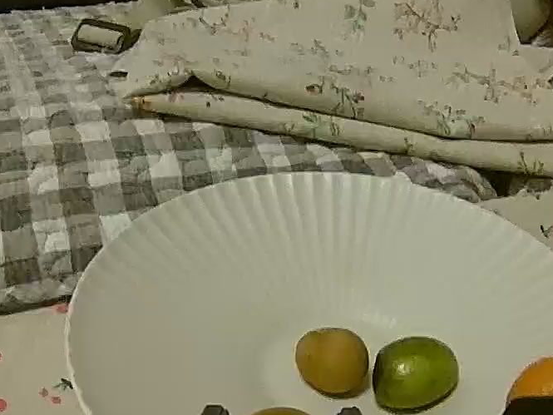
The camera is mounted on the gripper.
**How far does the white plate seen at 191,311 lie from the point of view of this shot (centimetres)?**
Close to 25.3 centimetres.

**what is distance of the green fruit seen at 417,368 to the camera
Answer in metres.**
Approximately 0.225 metres.

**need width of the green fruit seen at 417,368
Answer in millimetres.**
33 millimetres, roughly.

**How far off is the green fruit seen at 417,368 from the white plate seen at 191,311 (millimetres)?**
Looks like 94 millimetres.

